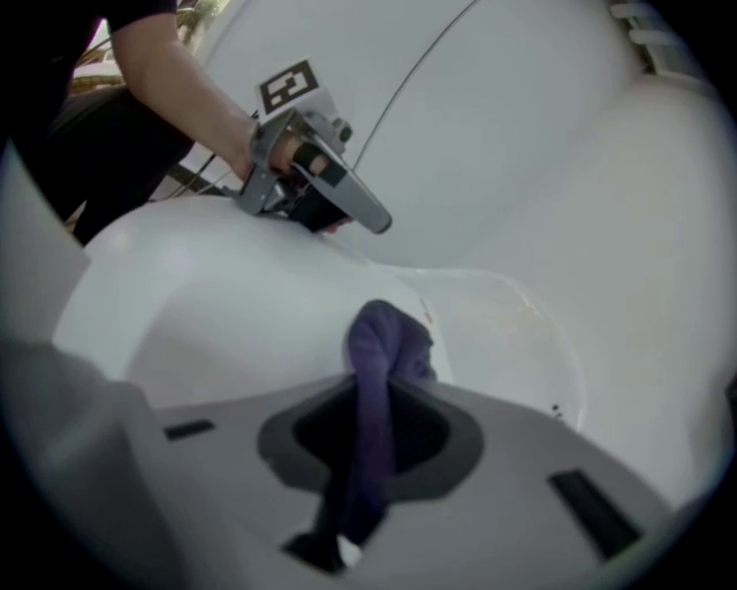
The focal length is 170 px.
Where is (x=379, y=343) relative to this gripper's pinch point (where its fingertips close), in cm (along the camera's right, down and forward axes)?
(1.3, -1.8, 0.6)

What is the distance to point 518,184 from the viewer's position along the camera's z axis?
0.571 m

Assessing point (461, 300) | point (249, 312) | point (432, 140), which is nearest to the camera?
point (249, 312)

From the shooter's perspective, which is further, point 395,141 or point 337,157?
point 395,141

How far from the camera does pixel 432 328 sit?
25.8 cm

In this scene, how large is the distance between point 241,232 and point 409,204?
70.1 cm

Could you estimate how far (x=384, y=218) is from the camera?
0.503 ft

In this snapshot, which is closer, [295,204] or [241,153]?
[241,153]

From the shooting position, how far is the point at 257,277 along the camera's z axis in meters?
0.121

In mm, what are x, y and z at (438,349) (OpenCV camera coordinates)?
(100, 87, 239)

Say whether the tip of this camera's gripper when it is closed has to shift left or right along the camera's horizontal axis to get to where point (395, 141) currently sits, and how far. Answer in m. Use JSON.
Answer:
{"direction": "right", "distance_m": 0.104}

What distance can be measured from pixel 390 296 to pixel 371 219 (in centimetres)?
10.9

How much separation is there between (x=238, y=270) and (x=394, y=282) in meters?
0.211

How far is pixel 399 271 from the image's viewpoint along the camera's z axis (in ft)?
1.124

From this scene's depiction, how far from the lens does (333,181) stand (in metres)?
0.133

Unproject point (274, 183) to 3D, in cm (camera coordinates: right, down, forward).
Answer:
(-9.2, -10.3, 14.1)

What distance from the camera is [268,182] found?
139 millimetres

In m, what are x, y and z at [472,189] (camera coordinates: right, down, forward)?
(0.439, -0.431, 0.620)

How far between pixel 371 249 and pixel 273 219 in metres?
0.683

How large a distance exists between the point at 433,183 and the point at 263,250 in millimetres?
725

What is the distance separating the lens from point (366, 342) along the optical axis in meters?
0.111

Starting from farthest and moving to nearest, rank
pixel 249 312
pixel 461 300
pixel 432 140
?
1. pixel 432 140
2. pixel 461 300
3. pixel 249 312

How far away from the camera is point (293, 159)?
126 mm

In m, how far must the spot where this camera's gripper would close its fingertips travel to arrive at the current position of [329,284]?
0.089

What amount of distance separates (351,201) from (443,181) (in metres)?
0.680
